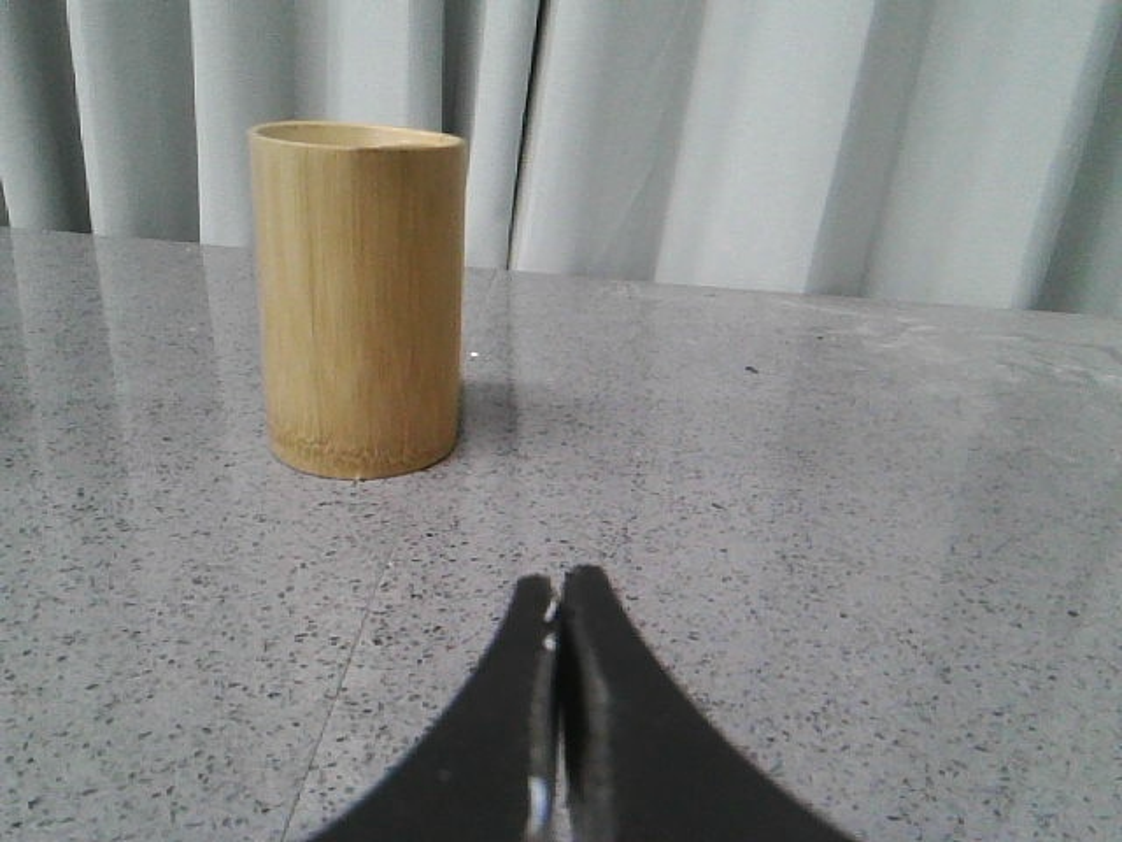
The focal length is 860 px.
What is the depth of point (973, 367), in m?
0.546
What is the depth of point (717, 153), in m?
0.676
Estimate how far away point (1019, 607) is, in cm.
30.0
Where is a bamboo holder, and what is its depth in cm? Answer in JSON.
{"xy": [356, 202], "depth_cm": 30.0}
